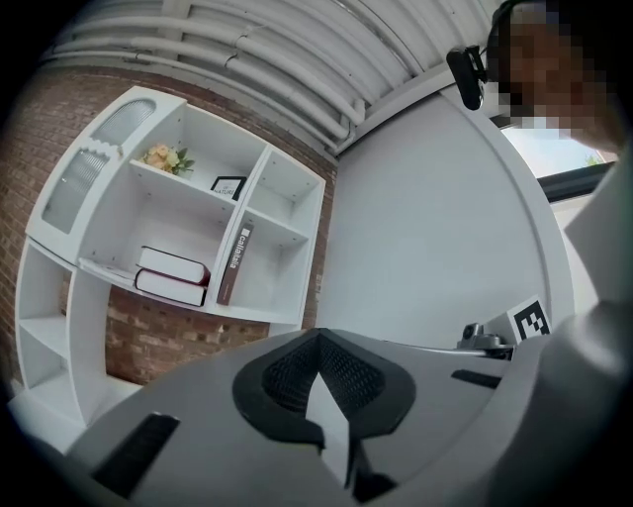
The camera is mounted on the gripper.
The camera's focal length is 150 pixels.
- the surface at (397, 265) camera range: 24.6 in
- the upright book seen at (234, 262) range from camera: 14.8 in
